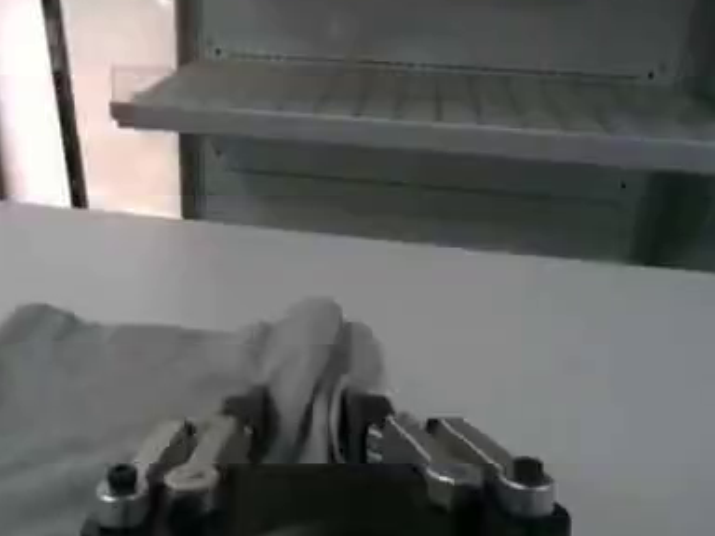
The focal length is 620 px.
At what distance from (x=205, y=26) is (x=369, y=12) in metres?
0.319

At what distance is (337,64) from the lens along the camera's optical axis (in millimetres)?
1175

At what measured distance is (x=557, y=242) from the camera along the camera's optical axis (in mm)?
1262

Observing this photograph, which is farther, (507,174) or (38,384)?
(507,174)

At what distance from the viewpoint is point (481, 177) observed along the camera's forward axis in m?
1.219

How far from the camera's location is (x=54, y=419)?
206 mm

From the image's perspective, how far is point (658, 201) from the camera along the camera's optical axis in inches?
46.87

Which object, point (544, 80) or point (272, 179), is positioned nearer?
point (544, 80)

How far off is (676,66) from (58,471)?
1222 millimetres

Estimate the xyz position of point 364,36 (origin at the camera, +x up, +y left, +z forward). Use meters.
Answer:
(0.433, -0.008, 1.170)

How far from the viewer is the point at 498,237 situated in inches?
50.08

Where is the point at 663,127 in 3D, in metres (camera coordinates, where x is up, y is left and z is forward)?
(0.192, -0.417, 0.898)

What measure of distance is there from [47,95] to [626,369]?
164.3 cm

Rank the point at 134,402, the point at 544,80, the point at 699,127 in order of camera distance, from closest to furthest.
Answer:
1. the point at 134,402
2. the point at 699,127
3. the point at 544,80

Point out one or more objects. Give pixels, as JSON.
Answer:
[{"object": "fabric", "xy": [311, 347]}]

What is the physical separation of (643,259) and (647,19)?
1.414 feet

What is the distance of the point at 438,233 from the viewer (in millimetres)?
1282

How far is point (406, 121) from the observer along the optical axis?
0.857 metres
